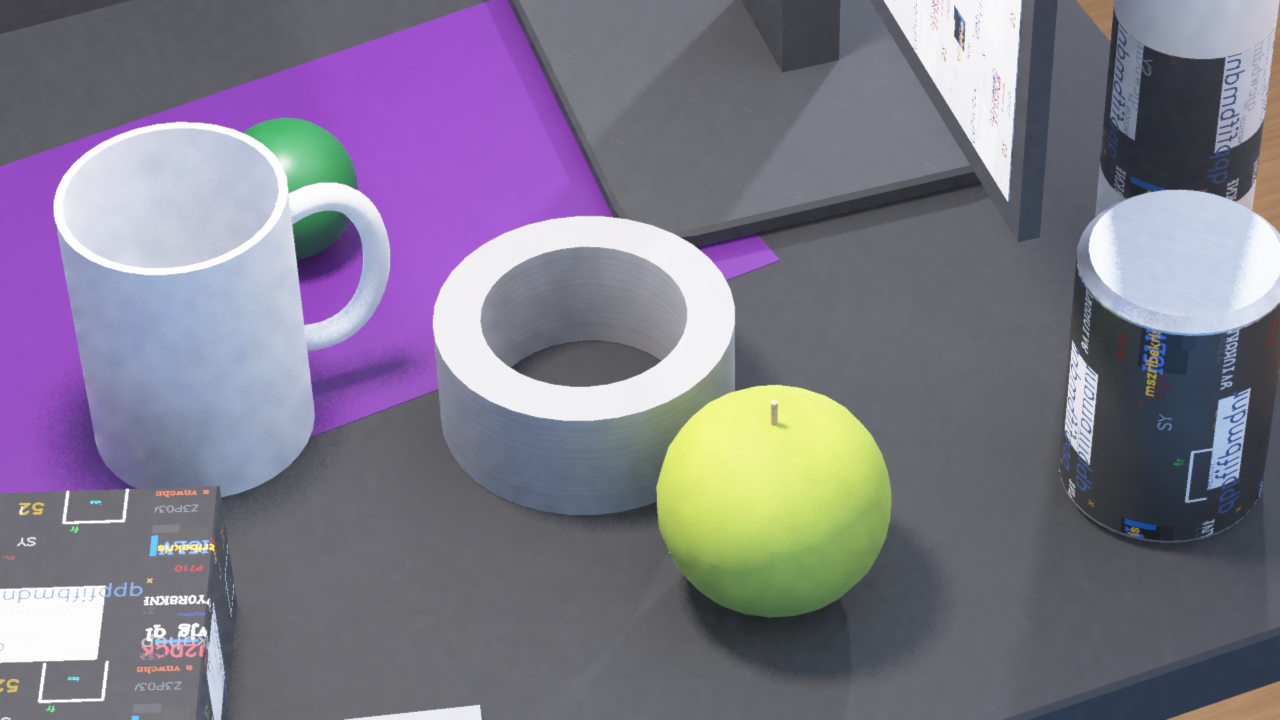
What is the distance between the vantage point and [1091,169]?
1401 millimetres

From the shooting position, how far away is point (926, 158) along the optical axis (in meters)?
1.392

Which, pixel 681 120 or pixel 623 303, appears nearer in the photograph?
pixel 623 303

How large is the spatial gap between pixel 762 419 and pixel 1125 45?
0.214 metres

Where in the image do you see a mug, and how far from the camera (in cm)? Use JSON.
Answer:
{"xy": [208, 328], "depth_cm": 122.1}

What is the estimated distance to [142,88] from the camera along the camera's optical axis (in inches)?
57.19

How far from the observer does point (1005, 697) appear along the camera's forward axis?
1.198 meters

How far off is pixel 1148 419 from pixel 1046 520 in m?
0.072

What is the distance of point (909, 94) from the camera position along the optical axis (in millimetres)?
1422

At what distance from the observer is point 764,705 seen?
47.17 inches

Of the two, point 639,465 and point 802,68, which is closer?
point 639,465

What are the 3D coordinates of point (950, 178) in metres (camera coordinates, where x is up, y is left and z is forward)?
(0.072, -0.124, 1.387)

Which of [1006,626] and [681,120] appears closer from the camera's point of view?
[1006,626]

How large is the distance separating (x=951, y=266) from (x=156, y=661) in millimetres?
382

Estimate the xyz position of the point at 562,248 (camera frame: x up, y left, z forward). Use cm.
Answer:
(4.2, 2.9, 130.0)

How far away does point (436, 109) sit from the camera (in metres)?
1.438

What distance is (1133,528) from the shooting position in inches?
48.94

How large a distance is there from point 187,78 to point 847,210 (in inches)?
11.34
